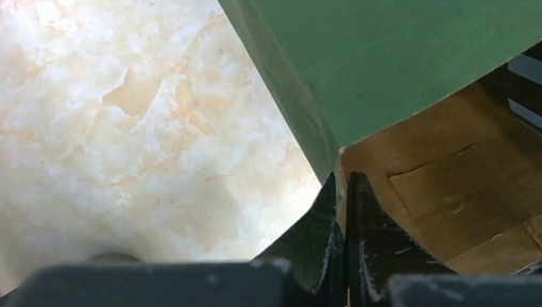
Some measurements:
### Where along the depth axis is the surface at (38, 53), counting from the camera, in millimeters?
That's 345 mm.

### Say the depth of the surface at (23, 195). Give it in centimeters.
Around 35.5 cm.

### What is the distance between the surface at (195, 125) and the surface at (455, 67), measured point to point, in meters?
Best guess: 0.269 m.

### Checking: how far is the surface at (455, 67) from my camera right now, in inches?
It's about 3.7 in away.

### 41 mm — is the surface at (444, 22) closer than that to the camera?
Nope

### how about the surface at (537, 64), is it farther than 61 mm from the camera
Yep

